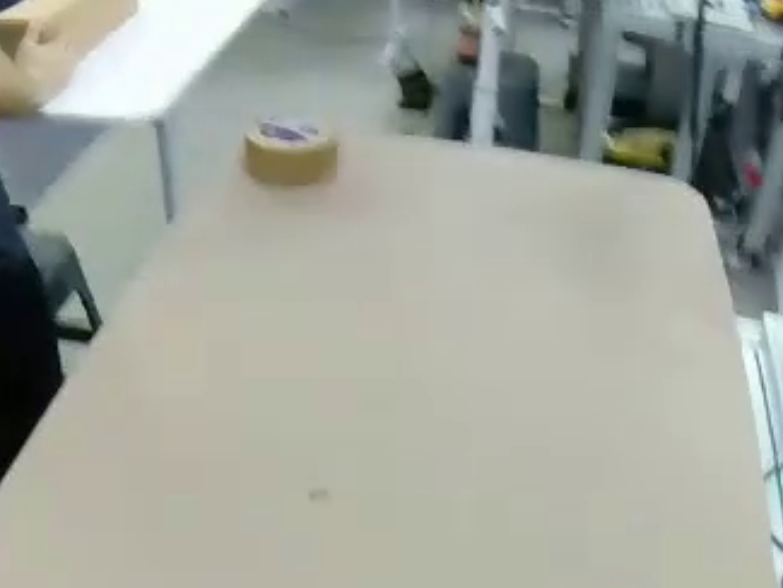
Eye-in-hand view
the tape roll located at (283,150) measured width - 10.7 centimetres
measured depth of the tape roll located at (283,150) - 93.8 centimetres
